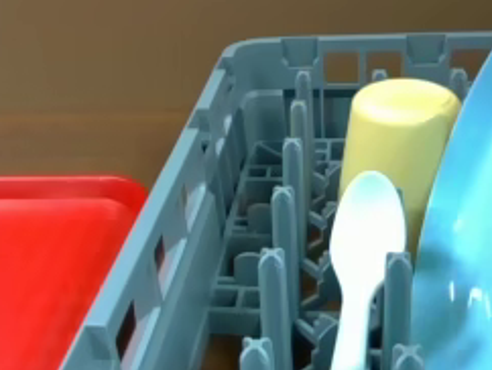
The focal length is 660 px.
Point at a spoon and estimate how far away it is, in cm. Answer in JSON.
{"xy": [369, 234], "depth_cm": 28.4}
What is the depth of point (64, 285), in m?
0.41
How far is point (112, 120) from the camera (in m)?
0.63
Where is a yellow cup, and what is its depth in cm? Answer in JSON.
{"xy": [405, 108], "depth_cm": 32.4}
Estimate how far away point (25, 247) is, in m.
0.45
